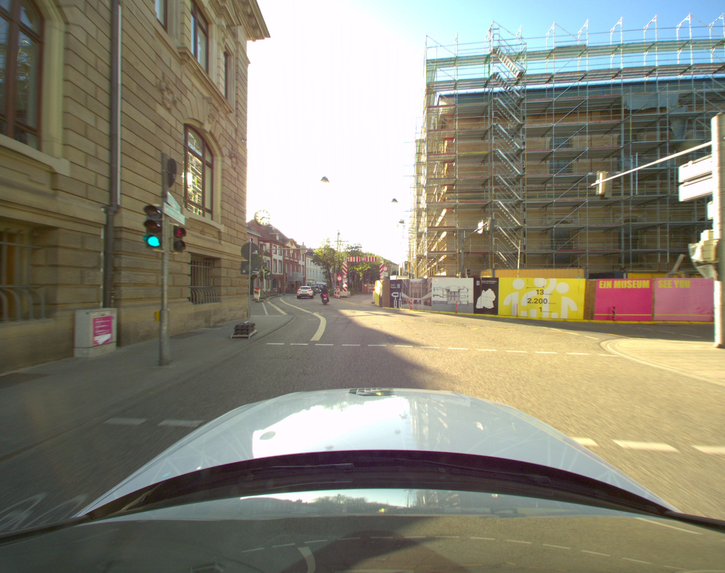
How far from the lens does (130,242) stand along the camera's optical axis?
6.99 meters

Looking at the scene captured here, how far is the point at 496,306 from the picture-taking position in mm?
14389

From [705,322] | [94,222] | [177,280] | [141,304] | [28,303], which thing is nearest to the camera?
[28,303]

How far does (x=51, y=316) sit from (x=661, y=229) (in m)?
35.6

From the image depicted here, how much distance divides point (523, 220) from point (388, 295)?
39.8 ft

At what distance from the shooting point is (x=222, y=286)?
37.6ft

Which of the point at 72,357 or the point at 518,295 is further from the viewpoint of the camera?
the point at 518,295

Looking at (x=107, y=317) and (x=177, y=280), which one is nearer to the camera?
(x=107, y=317)

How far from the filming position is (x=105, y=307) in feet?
21.4

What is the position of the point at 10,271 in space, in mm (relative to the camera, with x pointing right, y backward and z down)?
(-7077, -5370, -265)

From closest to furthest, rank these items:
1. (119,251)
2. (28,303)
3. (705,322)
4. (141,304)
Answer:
1. (28,303)
2. (119,251)
3. (141,304)
4. (705,322)

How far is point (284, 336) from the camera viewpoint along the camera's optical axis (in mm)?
8618

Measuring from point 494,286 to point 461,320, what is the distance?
3.79 m

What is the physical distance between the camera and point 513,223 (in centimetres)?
2358

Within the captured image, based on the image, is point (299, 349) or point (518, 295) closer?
point (299, 349)

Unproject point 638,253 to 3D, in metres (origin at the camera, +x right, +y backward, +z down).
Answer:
(22.82, -22.86, -2.61)

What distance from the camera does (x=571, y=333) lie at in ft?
30.3

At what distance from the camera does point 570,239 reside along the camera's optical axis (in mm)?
23386

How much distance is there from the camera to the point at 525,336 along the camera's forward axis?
8590 millimetres

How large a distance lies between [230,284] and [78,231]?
629cm

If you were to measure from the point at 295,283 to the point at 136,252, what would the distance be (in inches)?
2399

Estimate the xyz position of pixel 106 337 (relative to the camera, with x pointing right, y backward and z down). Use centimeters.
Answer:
(-581, -605, 115)

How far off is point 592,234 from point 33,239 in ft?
103
